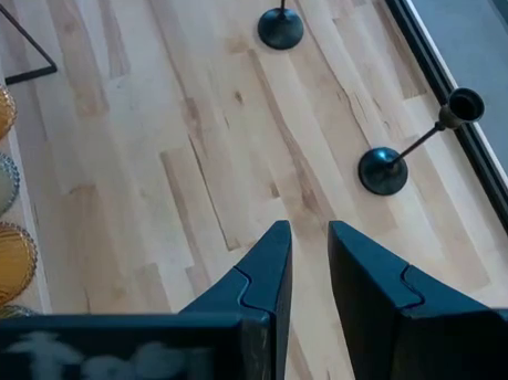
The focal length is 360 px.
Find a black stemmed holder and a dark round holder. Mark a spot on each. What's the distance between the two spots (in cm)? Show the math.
Black stemmed holder: at (280, 25), depth ≈ 52.7 cm
Dark round holder: at (381, 175), depth ≈ 48.2 cm
Gap in the image plane ≈ 25.8 cm
Depth gap = 52.7 - 48.2 = 4.5 cm
Total distance = √(gap in the image plane² + depth gap²) = √(25.8² + 4.5²) = 26.2 cm
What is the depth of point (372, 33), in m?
0.557
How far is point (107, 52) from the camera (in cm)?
51.4
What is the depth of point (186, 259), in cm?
44.9
